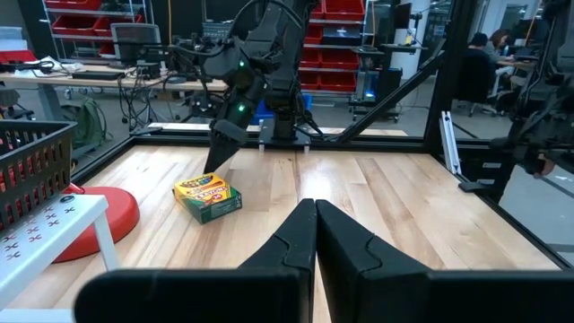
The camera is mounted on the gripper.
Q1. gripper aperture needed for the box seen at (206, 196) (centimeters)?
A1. 7.6

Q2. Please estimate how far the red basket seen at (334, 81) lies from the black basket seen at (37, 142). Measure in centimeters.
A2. 392.4

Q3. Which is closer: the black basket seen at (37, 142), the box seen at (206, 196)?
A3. black basket

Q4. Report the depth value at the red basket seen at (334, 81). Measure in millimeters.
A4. 3881

